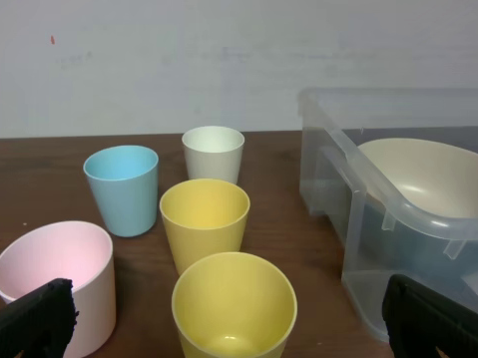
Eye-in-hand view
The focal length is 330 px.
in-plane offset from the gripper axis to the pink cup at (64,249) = left: 126 millimetres, down: 93 millimetres
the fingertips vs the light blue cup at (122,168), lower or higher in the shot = lower
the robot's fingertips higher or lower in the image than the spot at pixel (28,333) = higher
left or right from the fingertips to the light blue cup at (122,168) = left
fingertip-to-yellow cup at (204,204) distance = 223 millimetres
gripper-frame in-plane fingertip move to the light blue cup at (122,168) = left: 113 millimetres, down: 77 millimetres
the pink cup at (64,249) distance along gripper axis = 136 millimetres
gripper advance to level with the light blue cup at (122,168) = 262 millimetres
